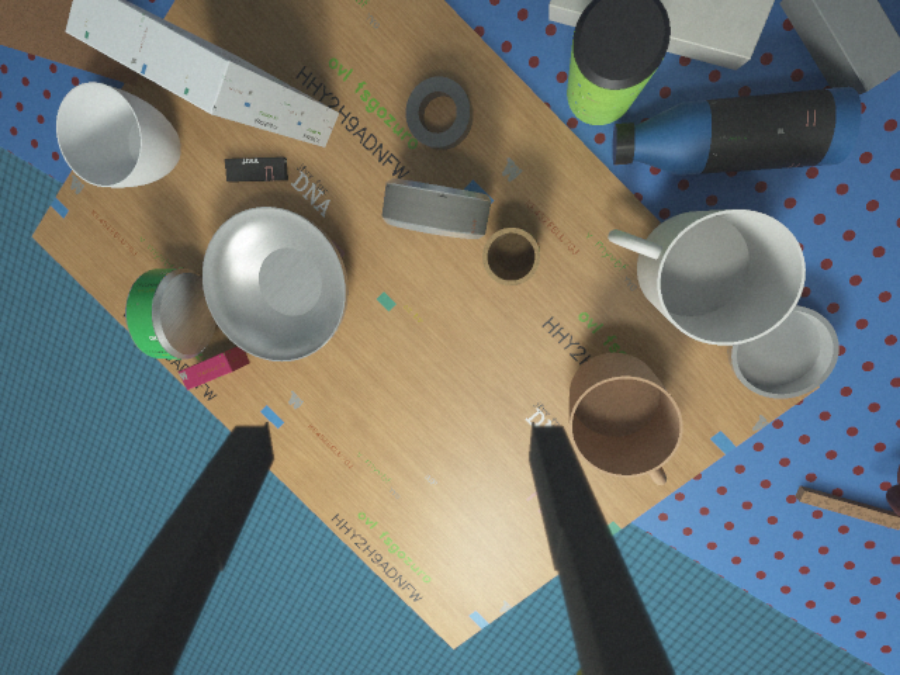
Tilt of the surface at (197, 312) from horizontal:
90°
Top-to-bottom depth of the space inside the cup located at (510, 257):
5 centimetres
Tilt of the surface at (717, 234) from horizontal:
0°
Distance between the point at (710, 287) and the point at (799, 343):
8 centimetres
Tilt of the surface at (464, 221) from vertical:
45°
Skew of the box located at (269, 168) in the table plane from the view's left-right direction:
0°
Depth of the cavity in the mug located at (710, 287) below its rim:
9 centimetres
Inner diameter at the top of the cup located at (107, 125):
8 centimetres
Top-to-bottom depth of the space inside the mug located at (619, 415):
7 centimetres
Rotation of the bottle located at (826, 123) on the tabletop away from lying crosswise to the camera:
3°
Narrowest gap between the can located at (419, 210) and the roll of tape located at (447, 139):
3 centimetres
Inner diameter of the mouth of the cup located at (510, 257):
4 centimetres
